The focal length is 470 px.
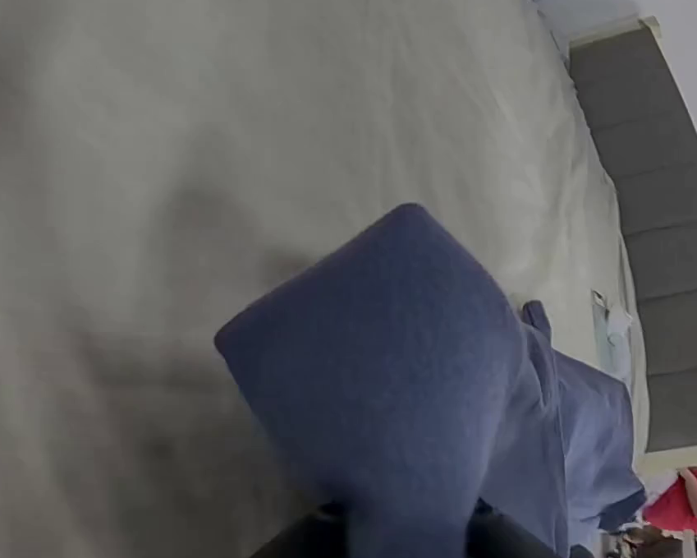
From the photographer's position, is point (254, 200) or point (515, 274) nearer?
point (254, 200)

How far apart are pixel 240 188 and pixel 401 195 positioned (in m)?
0.099

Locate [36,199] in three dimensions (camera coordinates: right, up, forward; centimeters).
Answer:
(-7.4, 1.8, 9.4)

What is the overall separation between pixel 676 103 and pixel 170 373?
1.298 m

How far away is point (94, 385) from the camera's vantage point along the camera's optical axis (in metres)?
0.099

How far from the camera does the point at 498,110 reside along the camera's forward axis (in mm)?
396

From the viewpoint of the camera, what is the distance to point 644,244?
3.026ft

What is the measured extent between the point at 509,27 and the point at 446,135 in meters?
0.403

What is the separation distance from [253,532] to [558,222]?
18.45 inches

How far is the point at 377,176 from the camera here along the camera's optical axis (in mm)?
210

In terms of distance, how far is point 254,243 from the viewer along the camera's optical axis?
147 millimetres

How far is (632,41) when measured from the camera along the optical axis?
1.062 meters

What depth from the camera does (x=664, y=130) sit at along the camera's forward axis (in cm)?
95.1

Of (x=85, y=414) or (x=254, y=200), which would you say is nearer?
(x=85, y=414)

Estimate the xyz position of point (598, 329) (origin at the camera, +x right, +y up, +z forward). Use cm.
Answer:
(33.1, -6.7, 55.8)

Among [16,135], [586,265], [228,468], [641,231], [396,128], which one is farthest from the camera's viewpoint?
[641,231]

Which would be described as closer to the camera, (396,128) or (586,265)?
(396,128)

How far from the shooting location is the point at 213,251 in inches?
5.26

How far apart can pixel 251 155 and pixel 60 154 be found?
0.066 metres

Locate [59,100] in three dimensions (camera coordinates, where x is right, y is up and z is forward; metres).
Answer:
(-0.075, 0.045, 0.101)

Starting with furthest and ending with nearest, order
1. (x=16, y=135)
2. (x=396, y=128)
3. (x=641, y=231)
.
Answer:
(x=641, y=231) → (x=396, y=128) → (x=16, y=135)

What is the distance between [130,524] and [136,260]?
0.215 ft

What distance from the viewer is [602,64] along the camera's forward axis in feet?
3.615
